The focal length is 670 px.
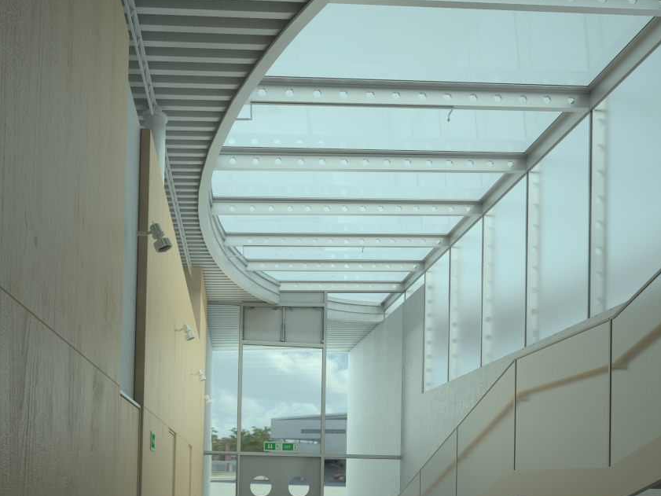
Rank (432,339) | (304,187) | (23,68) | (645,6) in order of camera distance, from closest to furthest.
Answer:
1. (23,68)
2. (645,6)
3. (304,187)
4. (432,339)

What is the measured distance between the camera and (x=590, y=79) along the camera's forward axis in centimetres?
861

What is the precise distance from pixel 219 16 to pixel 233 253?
7.61m

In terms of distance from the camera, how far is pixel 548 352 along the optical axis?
212 inches

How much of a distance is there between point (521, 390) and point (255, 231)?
26.0 feet

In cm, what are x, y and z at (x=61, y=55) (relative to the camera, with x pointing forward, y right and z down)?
(280, -99, -67)

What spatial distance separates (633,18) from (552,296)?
10.1 feet

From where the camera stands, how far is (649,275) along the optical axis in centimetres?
695

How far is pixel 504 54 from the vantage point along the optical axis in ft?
26.4

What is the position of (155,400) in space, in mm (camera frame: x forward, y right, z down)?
(5511, -1477, 1228)

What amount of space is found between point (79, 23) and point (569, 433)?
13.0 feet

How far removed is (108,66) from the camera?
3.79 metres

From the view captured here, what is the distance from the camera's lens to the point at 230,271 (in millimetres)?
13432

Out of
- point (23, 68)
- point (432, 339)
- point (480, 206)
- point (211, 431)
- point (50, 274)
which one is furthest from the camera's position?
point (211, 431)

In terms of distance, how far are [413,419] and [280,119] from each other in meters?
8.04

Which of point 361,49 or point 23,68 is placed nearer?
point 23,68

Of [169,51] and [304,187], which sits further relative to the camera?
[304,187]

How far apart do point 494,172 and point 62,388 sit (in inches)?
340

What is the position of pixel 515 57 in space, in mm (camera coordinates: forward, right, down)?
(8101, 1954, -1900)

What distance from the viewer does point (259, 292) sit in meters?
15.3

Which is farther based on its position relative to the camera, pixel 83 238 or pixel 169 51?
pixel 169 51

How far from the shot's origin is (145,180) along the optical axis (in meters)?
5.36

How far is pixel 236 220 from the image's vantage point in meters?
12.4
